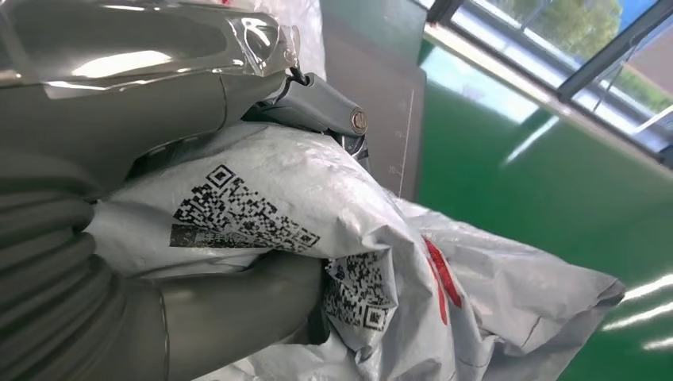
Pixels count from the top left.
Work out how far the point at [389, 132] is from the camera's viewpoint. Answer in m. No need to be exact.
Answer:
Its depth is about 0.29 meters.
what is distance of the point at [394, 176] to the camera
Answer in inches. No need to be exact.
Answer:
It's roughly 10 inches from the lens.
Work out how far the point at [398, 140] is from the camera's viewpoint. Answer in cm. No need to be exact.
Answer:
29 centimeters, roughly.
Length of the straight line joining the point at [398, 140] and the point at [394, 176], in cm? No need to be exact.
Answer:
The distance is about 4 centimeters.
